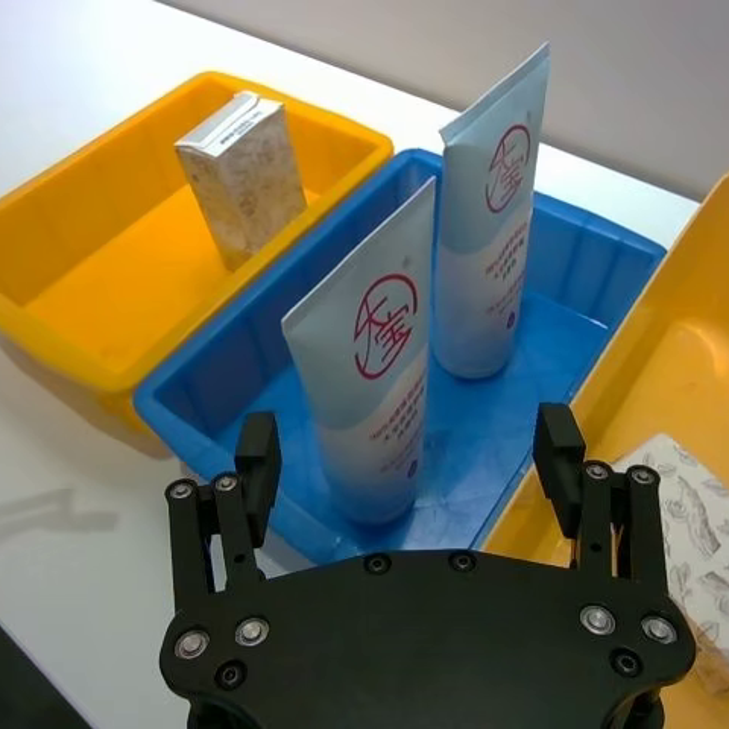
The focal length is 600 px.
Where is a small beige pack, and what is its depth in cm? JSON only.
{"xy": [249, 173], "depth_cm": 34.4}
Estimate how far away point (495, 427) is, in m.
0.34
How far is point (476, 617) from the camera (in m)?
0.11
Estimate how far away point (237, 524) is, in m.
0.14
